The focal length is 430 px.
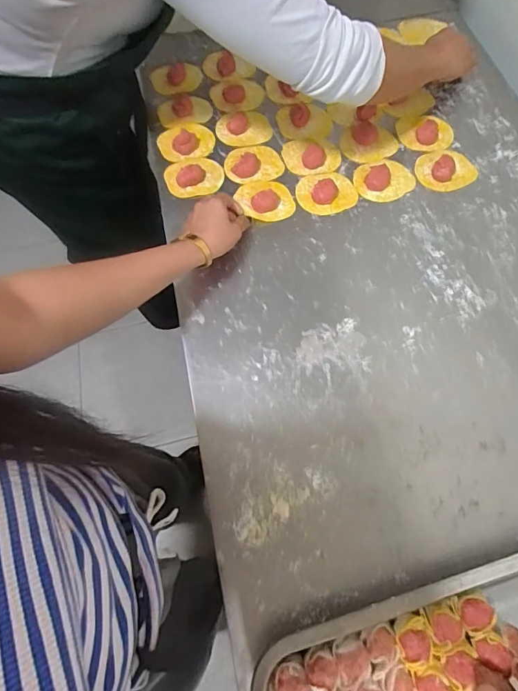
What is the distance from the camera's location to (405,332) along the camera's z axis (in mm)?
541

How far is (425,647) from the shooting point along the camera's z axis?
0.420m

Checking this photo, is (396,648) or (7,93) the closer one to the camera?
(396,648)

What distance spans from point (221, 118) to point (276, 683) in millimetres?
705

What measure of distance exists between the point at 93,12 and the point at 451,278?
530mm

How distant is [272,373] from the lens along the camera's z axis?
21.09 inches

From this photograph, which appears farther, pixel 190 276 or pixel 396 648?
pixel 190 276

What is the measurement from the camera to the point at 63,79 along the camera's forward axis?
518mm

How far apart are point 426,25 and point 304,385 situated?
0.715 metres

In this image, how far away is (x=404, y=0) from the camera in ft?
2.690

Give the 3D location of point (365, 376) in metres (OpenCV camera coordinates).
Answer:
(0.130, 0.035, 0.530)

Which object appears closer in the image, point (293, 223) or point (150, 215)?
point (293, 223)

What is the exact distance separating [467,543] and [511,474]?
3.51 inches

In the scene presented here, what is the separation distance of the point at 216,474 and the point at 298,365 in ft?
0.510

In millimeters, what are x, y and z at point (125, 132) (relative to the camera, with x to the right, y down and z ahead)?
(-210, -336, 650)

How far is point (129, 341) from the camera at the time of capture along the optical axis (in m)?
1.394

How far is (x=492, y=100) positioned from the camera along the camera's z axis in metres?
0.654

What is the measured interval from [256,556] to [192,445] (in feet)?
2.710

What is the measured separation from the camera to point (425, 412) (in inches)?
20.22

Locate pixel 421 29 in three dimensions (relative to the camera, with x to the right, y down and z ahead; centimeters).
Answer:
(30.1, -58.6, 72.8)

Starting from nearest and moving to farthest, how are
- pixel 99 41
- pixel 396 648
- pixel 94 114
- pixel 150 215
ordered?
pixel 396 648
pixel 99 41
pixel 94 114
pixel 150 215

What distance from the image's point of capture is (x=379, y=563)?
47.7 centimetres

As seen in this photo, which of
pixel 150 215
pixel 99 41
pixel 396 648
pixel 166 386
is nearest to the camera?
pixel 396 648
